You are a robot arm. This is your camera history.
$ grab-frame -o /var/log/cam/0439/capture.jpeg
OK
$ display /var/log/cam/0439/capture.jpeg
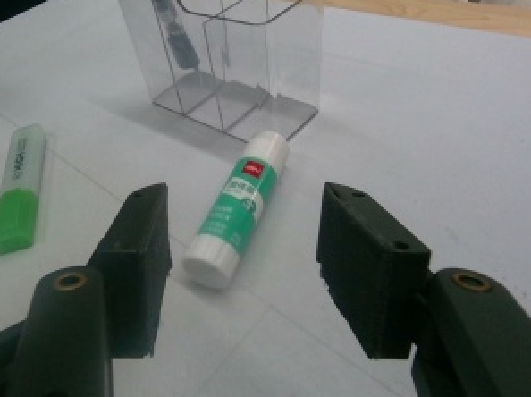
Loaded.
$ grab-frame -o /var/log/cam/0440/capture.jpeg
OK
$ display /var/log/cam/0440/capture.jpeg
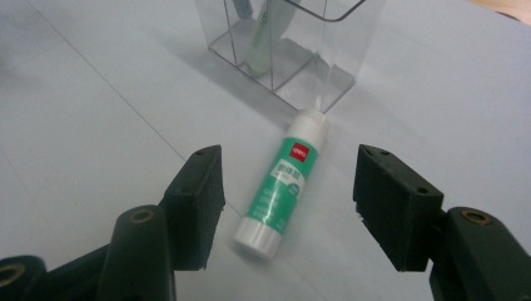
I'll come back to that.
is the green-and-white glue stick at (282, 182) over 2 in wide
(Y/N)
N
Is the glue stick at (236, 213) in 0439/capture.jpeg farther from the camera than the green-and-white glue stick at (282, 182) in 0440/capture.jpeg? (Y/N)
Y
